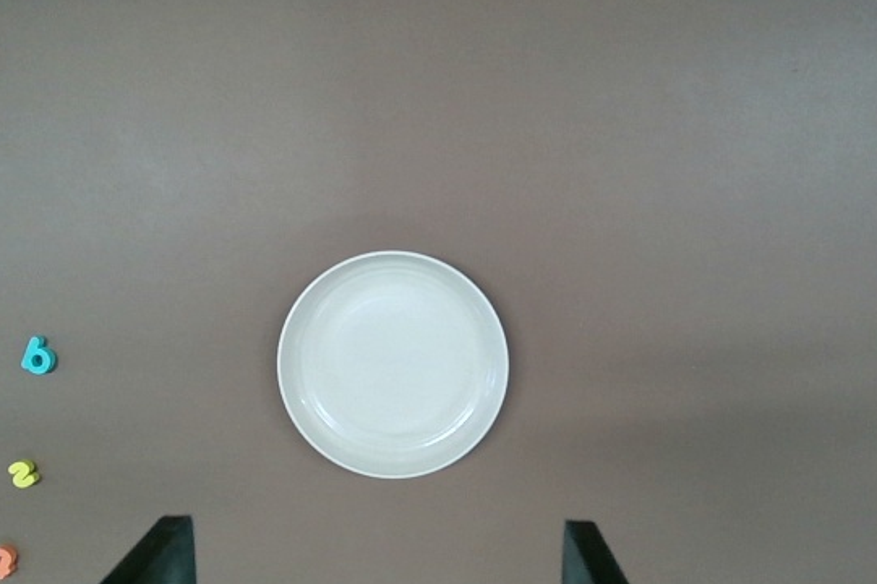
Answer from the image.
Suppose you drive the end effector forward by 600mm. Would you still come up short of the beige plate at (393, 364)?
No
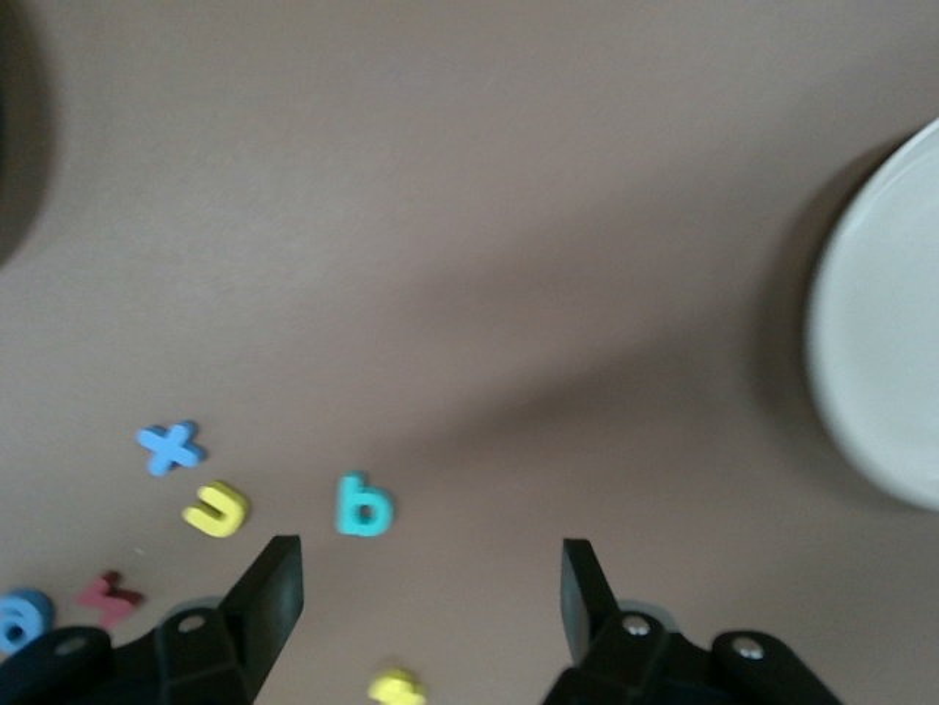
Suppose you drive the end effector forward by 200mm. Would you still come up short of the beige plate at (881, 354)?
No
